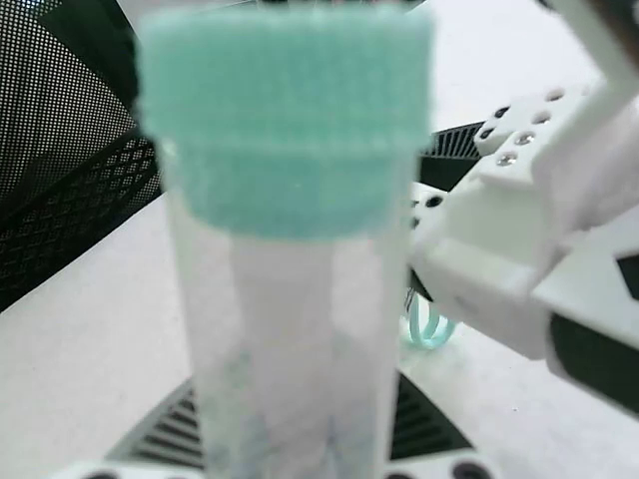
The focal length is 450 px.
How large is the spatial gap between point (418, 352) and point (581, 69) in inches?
9.37

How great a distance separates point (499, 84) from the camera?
0.324m

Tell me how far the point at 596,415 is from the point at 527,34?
288 mm

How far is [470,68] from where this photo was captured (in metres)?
0.343

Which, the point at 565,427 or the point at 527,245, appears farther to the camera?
the point at 565,427

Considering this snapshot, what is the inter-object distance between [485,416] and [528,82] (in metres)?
0.235

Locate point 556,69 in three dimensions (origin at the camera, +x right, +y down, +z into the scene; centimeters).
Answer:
(16.6, -12.1, 32.0)

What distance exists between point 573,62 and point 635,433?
25.3 cm

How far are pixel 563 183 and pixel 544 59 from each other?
0.911 feet

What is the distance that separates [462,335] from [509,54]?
23.4 cm

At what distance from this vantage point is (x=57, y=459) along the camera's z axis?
0.235 metres

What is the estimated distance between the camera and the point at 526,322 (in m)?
0.108

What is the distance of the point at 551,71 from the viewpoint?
32.0cm

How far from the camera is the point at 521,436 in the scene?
0.619 feet

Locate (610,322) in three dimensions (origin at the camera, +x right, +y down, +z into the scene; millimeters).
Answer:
(55, 16, 87)

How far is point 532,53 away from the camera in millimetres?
336

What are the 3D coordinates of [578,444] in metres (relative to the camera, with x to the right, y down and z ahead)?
(0.104, 0.083, 0.182)

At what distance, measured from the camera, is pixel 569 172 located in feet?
0.336

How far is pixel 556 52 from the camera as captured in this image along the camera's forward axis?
1.084ft

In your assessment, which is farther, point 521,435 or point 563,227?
point 521,435
